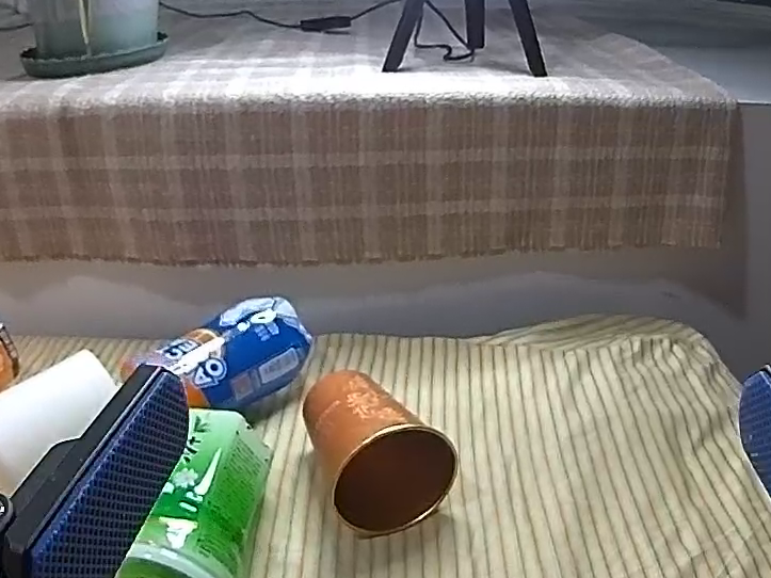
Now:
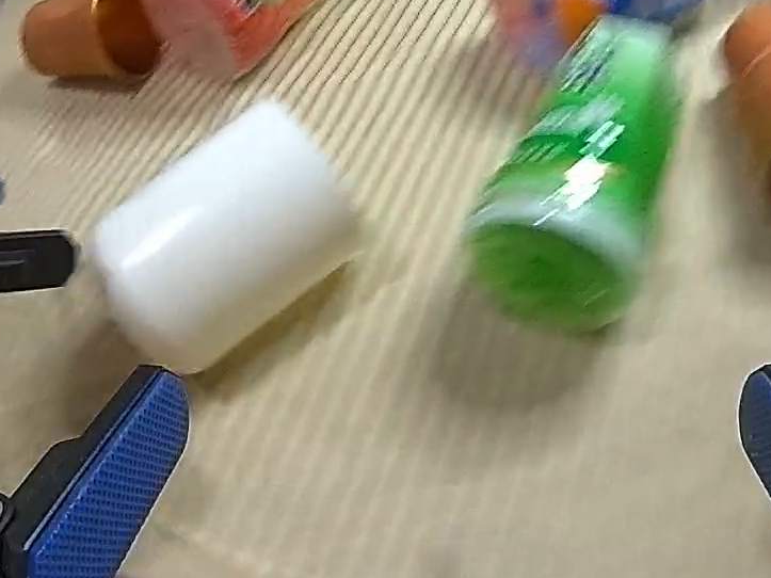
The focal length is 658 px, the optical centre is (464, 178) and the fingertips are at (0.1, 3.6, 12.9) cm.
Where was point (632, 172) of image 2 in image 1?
[216, 518]
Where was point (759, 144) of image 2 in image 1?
[330, 485]
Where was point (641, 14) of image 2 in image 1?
[238, 393]
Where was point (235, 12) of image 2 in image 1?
out of view
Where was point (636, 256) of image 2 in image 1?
out of view
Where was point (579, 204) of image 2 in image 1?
[180, 544]
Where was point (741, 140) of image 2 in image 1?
[323, 480]
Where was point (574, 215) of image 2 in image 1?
[177, 553]
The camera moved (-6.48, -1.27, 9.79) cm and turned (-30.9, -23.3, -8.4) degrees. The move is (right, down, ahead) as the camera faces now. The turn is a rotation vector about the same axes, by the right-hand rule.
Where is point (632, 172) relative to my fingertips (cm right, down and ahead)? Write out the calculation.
In image 1: (216, 518)
Lens distortion: too large to triangulate
Depth by eye ≈ 22.9 cm
Right of the camera ≈ 6.0 cm
Down from the camera ≈ -0.2 cm
From the fingertips = (right, down, depth) - fingertips = (6.0, -0.2, 22.9) - (0.1, 3.6, 12.9) = (5.9, -3.8, 10.0) cm
Is that point where the fingertips would close? no
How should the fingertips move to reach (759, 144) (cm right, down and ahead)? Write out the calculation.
In image 1: (330, 485)
Lens distortion: too large to triangulate
Depth by eye ≈ 25.7 cm
Right of the camera ≈ 12.4 cm
Down from the camera ≈ -1.5 cm
From the fingertips = (right, down, depth) - fingertips = (12.4, -1.5, 25.7) - (0.1, 3.6, 12.9) = (12.3, -5.1, 12.8) cm
Is that point where the fingertips would close? no
